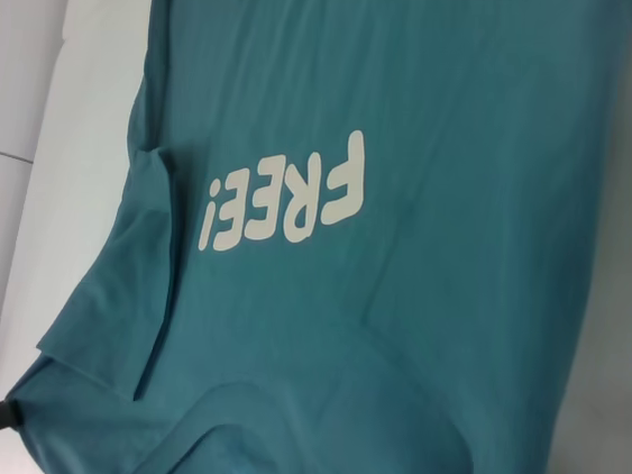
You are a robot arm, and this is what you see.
- Of the point at (621, 167) and the point at (386, 257), is the latter farther from the camera? (yes/no)
= Yes
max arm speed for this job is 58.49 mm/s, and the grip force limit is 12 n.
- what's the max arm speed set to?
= 58.49 mm/s
- Is the point at (314, 455) at a shallower depth than the point at (524, 322)? (yes/no)
= No
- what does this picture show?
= a teal shirt with pale lettering on it is spread out on a light surface, with part of it folded over.
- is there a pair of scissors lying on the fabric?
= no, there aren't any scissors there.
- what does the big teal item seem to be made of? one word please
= fabric
- Need the closer of the point at (204, 193) and the shirt seen at (422, 127) to the camera.
= shirt seen at (422, 127)
